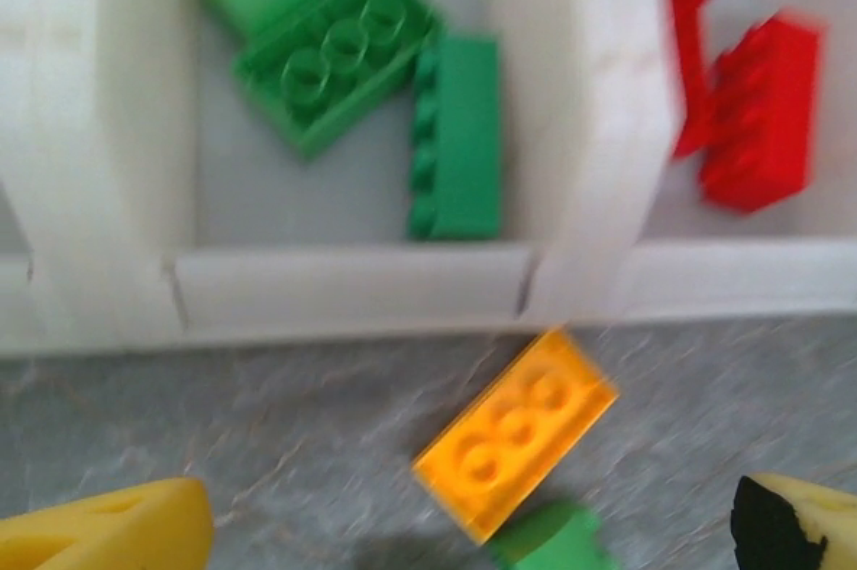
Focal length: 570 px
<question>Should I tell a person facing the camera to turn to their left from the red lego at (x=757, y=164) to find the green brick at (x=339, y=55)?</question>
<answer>no</answer>
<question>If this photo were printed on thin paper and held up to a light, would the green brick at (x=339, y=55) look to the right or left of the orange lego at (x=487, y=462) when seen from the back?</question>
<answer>right</answer>
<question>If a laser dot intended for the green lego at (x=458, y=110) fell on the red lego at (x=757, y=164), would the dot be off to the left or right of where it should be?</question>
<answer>right</answer>
